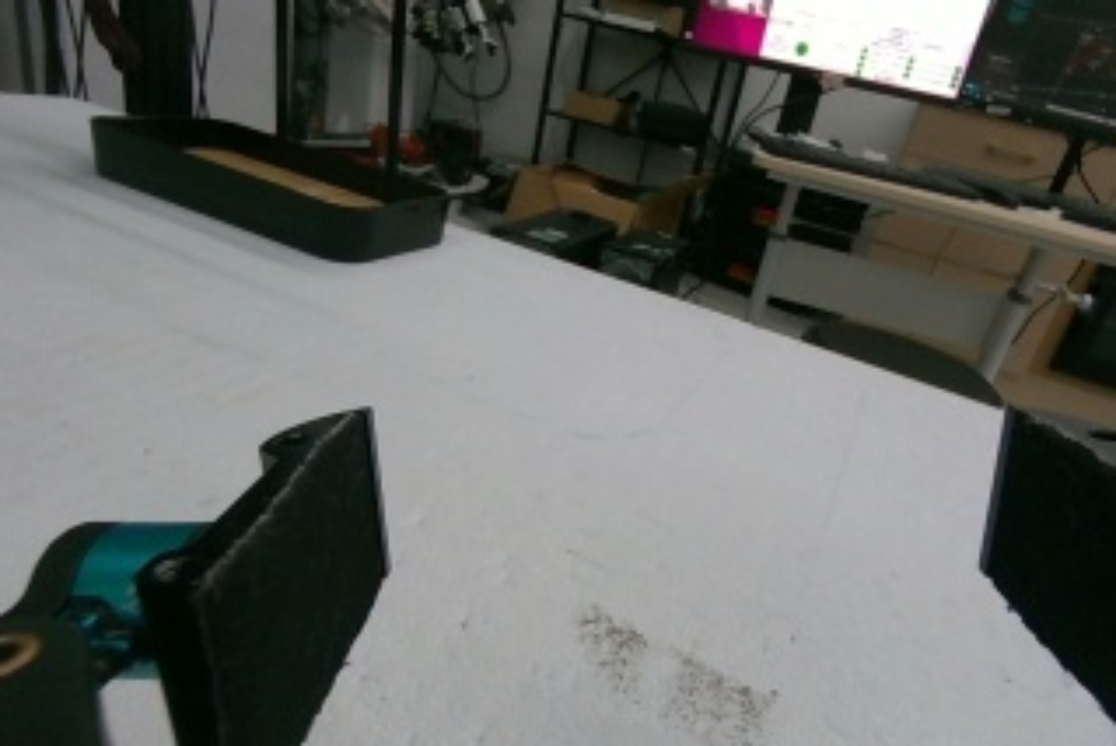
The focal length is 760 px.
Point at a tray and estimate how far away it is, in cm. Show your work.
Location: (302, 197)
Edges: (93, 130), (440, 240)
Size in the image = sqrt((440 - 93)**2 + (240 - 130)**2) = 364 px
True size ~ 20.4 cm
Depth = focal length * true size / size in the image = 760 * 20.4 / 364 = 42.6 cm
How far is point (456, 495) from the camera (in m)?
0.233
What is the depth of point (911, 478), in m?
0.309
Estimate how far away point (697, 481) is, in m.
0.271
